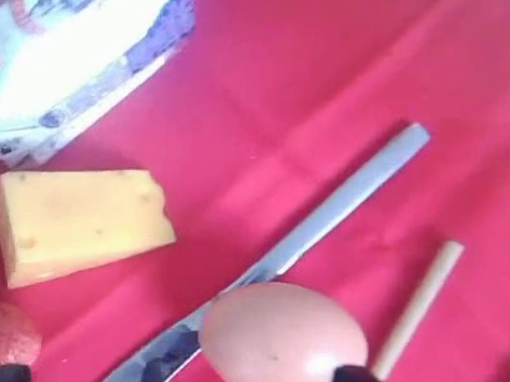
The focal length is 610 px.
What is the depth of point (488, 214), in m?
0.248
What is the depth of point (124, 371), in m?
0.242
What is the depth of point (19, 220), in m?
0.212
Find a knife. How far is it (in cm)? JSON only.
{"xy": [283, 254], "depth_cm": 24.7}
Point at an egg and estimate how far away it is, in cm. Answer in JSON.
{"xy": [283, 340], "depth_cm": 20.7}
